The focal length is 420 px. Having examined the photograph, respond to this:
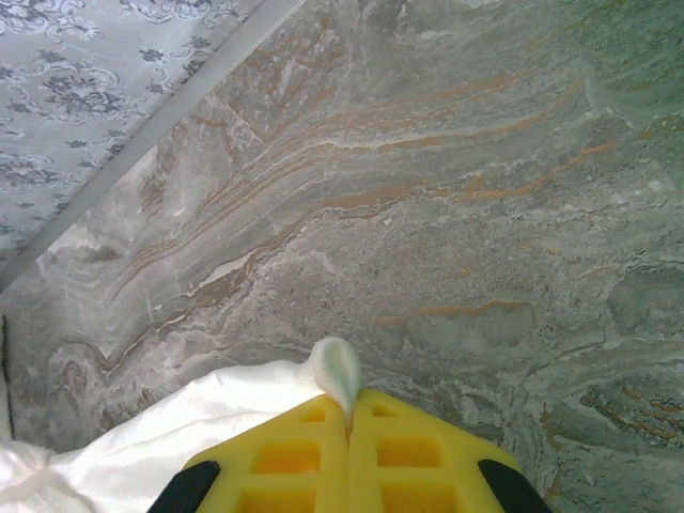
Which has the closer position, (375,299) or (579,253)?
(579,253)

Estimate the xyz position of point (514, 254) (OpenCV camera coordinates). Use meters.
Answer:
(0.065, -0.001, 0.157)

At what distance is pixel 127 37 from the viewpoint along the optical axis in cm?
24.9

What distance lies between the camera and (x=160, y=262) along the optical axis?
0.957 ft

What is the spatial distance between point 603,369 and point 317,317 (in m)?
0.124

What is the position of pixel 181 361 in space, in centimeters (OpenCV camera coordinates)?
(-10.9, 7.0, 27.9)

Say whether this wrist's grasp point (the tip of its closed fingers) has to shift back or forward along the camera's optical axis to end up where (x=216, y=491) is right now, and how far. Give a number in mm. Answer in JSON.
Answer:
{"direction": "back", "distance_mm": 36}

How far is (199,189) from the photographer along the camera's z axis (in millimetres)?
265

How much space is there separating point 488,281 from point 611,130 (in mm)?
66

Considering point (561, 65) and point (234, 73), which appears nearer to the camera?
point (561, 65)

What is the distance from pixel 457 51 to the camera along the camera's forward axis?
0.168 m

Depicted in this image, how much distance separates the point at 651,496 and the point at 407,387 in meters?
0.089

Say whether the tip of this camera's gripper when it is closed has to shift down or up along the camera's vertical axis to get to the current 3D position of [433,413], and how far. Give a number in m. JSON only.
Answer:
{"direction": "down", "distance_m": 0.031}

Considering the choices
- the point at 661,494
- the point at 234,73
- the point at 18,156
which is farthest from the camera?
the point at 18,156

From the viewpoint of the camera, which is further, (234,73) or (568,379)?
(234,73)

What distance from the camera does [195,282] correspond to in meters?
0.269

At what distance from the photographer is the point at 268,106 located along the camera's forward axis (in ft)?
0.753

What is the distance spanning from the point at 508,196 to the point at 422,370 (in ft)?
0.263

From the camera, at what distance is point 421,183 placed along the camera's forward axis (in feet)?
0.585

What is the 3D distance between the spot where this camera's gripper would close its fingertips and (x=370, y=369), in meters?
0.103

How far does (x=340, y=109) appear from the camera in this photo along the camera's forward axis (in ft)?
0.663

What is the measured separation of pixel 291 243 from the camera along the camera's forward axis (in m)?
0.221

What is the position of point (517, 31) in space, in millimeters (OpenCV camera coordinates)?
(65, -85, 155)

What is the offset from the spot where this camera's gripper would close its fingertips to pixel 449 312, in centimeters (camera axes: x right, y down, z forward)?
(4.3, -1.2, 7.9)

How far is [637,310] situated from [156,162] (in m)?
0.289

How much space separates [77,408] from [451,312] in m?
0.362

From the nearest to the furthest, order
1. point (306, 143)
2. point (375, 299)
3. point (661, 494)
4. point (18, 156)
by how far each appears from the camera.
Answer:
point (661, 494), point (375, 299), point (306, 143), point (18, 156)
